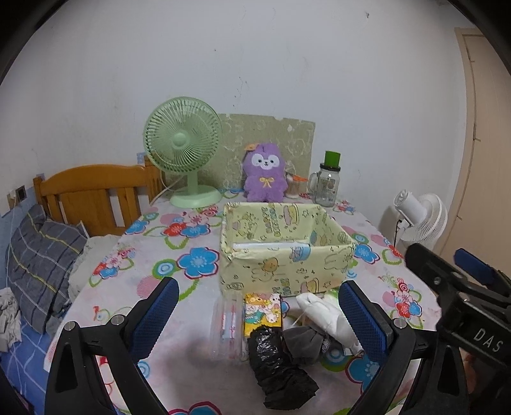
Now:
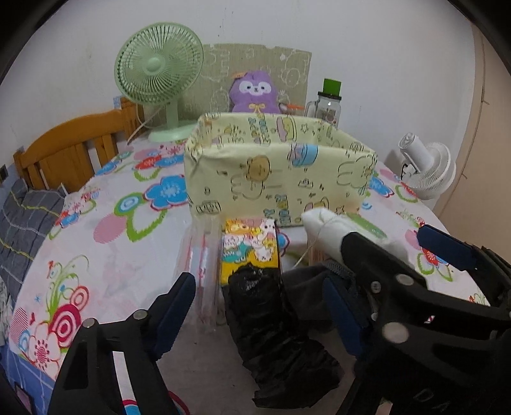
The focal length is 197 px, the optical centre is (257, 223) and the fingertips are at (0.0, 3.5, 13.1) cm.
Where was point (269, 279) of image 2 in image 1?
[275, 334]
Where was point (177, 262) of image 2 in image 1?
[213, 321]
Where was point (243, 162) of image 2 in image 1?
[261, 261]
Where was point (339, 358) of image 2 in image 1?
[316, 379]
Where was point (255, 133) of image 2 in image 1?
[266, 219]
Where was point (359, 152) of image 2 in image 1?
[342, 245]
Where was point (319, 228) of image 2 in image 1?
[306, 306]
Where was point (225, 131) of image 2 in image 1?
[243, 217]
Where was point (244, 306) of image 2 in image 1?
[260, 350]
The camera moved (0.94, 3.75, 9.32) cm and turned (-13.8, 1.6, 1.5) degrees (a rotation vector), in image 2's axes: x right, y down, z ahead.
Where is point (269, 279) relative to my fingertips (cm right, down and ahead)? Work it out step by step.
Match in image 1: (275, 334)
Lens distortion: too large to triangulate
Estimated depth ~ 13.0 cm
Right of the camera ~ 0.8 cm
Down from the camera ~ 3.9 cm
From the fingertips = (right, down, depth) - fingertips = (0.8, 3.9, 13.0) - (0.0, 3.5, 13.1) = (0.8, 0.4, -0.1) cm
Between the fingers? yes
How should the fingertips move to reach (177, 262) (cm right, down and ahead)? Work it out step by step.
Match in image 1: (213, 321)
Lens distortion: significant, but it mostly cancels in the depth
With the camera's turn undone = (213, 321) rotated by (13.8, -1.6, -1.5) degrees = (213, 269)
Parallax in x = 213 - 177 = 36 px
Pixels from centre = 213 - 257 = -44 px
Depth = (focal length * move right - pixels from centre * move ahead) / parallax = (197 * 0.94 - (-44) * 9.32) / 36 = (185.18 - (-410.08)) / 36 = 595.26 / 36 = 16.5 cm
Right of the camera ~ -7.2 cm
Down from the camera ~ 3.6 cm
From the fingertips = (right, down, depth) - fingertips = (-7.2, 3.6, 16.5) - (0.0, 3.5, 13.1) = (-7.2, 0.1, 3.4) cm
Between the fingers? no
